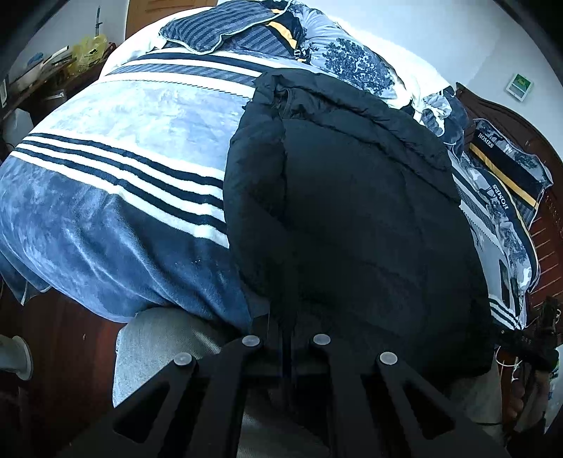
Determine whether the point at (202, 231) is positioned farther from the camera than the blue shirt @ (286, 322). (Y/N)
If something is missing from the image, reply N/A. N/A
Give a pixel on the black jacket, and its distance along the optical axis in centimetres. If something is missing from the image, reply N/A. (352, 218), 24.2cm
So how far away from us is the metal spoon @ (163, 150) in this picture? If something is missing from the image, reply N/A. N/A
